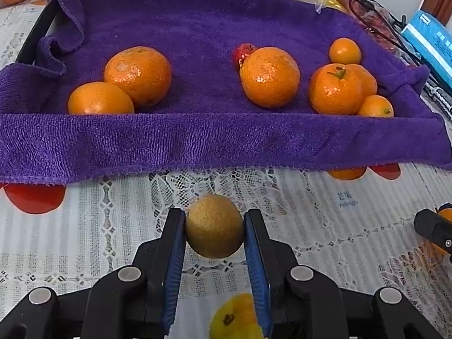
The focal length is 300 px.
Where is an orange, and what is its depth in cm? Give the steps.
Position in the image: (268, 71)
Edge pixels: (240, 77), (299, 77)
Apparent size = 299 - 240 = 59 px
True size ≈ 4.0 cm
Distance from the camera = focal length · true size / apparent size = 300 · 4.0 / 59 = 20.3 cm
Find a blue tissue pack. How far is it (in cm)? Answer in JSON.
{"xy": [450, 60], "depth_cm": 32.4}
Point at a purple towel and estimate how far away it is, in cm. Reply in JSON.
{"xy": [204, 123], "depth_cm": 14.4}
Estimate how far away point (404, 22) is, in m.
0.417
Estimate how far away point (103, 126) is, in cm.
13.0
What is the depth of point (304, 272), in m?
0.075
